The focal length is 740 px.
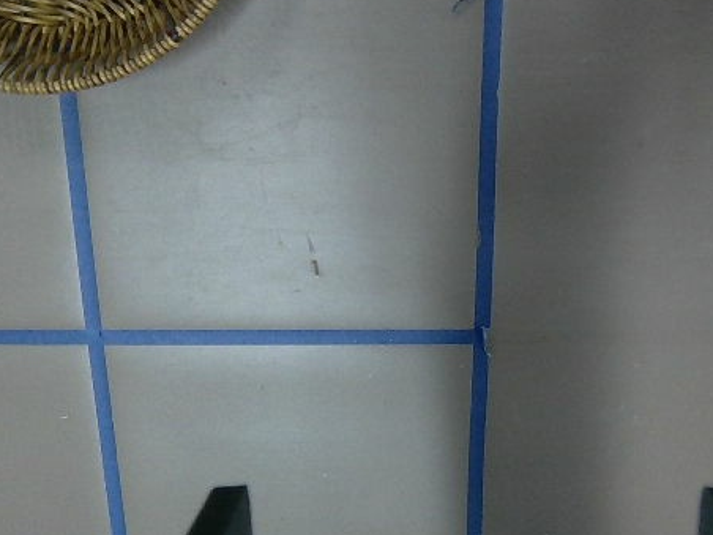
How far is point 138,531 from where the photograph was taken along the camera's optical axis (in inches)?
19.90

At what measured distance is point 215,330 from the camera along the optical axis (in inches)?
18.06

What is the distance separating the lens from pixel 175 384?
18.56 inches

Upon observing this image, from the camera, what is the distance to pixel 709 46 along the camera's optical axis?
1.283 ft

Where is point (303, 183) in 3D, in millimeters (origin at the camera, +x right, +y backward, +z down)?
(-30, -429, -48)

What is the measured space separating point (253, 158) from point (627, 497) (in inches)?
12.70

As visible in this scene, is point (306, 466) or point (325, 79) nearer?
point (325, 79)

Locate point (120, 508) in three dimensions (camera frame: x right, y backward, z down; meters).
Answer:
(-0.156, -0.502, 0.161)

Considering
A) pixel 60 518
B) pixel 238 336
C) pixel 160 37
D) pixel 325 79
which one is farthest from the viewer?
pixel 60 518

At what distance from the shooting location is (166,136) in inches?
16.76

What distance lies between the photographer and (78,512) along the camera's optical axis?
0.504 metres

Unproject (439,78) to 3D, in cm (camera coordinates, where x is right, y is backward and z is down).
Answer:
(4.6, -40.6, -10.5)

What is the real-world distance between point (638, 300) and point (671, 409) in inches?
3.07

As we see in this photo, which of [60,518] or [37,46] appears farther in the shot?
[60,518]

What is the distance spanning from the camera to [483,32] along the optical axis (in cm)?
39.7

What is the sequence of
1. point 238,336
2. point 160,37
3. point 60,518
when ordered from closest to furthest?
point 160,37
point 238,336
point 60,518

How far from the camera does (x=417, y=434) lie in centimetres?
47.1

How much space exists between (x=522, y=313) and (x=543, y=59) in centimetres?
14.9

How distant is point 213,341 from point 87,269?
0.086 meters

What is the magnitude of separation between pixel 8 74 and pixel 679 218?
1.219ft

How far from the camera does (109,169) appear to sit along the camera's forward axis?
1.422ft

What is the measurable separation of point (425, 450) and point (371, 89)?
0.229 meters
